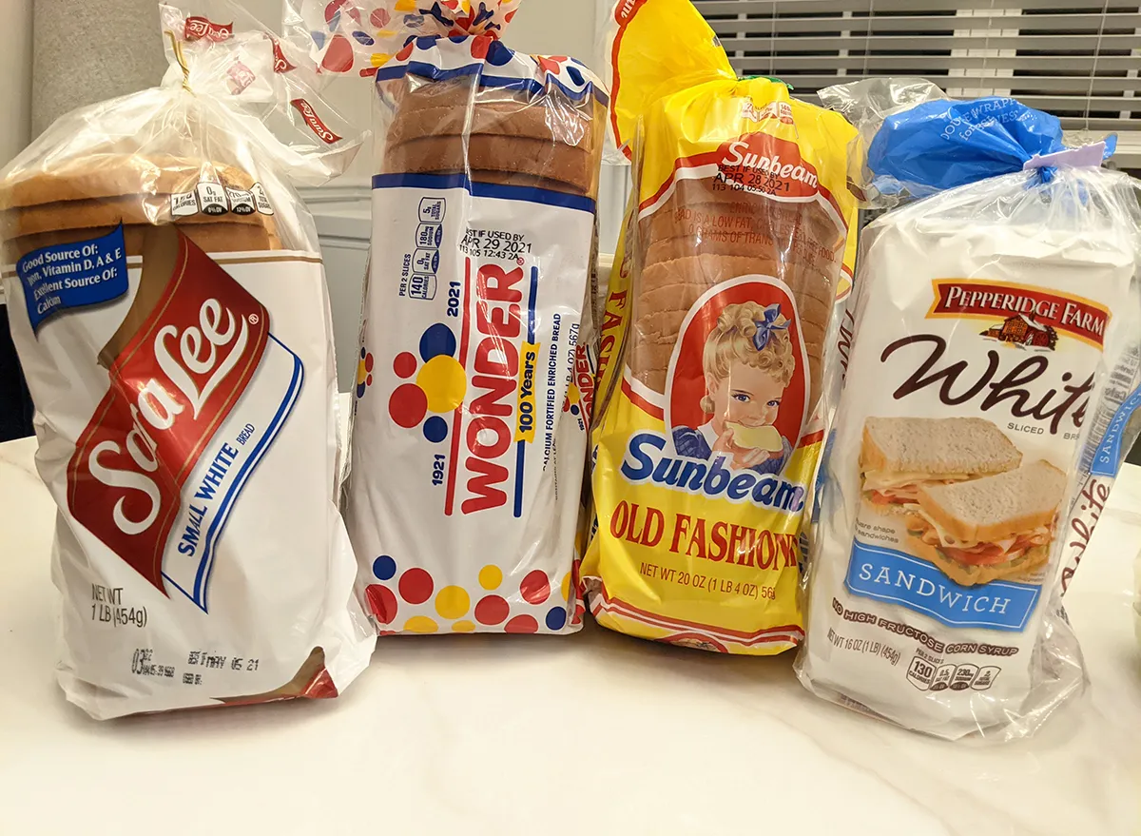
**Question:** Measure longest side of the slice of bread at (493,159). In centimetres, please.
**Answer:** 11.3 cm

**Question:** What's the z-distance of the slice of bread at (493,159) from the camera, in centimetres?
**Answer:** 57.8 cm

